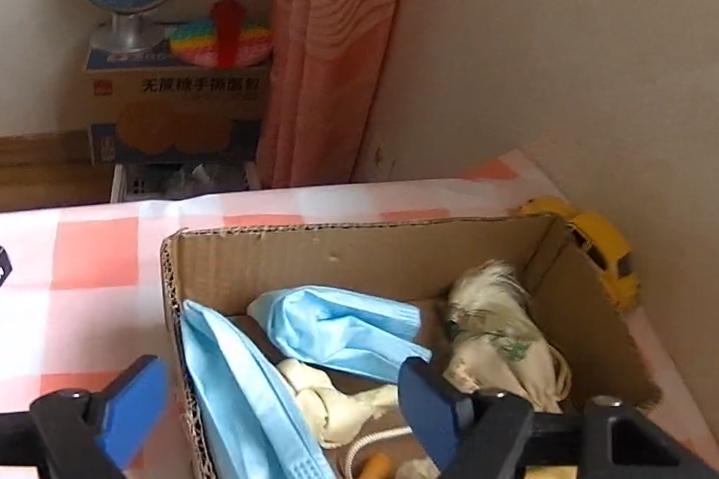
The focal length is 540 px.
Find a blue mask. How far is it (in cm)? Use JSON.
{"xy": [267, 455], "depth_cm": 17.9}
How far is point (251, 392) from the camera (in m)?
0.185
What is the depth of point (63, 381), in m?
0.261
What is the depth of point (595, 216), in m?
0.351
